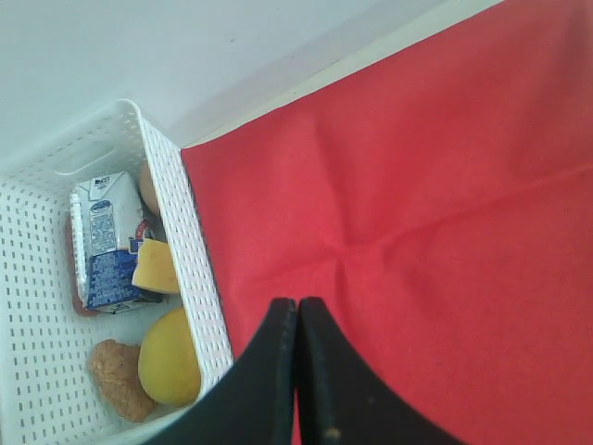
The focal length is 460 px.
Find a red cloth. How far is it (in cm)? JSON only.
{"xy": [417, 195], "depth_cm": 30.8}
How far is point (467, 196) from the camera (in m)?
0.300
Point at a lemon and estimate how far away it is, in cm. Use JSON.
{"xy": [168, 362], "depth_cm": 30.2}
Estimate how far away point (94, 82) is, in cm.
30.0
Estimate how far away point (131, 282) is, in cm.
33.4
